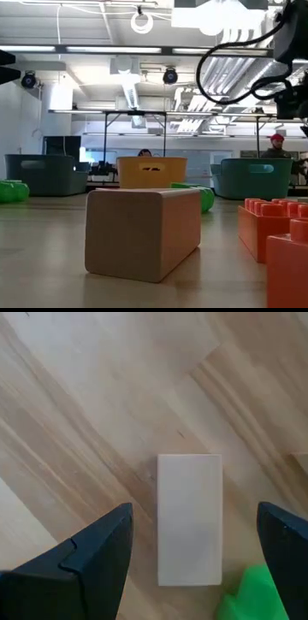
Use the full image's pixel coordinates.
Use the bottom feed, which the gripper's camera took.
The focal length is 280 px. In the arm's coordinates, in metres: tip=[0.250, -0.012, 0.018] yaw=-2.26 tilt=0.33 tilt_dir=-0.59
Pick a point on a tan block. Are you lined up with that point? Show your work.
Tan block: at (190, 517)
Going straight down, the gripper lands at: (194, 500)
Gap right in the picture ≈ -0.003 m
Gap up in the picture ≈ -0.009 m
Picture right, in the arm's axes = (cos(yaw), sin(yaw)) = (cos(-2.26), sin(-2.26)) = (-0.636, -0.772)
Picture up, in the arm's axes = (-sin(yaw), cos(yaw)) = (0.772, -0.636)
Move = gap right × picture right + gap up × picture up = -0.003 × (-0.636, -0.772) + (-0.009) × (0.772, -0.636) = (-0.005, 0.008) m
Target = tip + move = (0.250, -0.012) + (-0.005, 0.008) = (0.245, -0.004) m
Length of the move = √((-0.005)² + 0.008²) = 0.009 m
Lined up (within 0.02 m)? 0.009 < 0.02, so yes
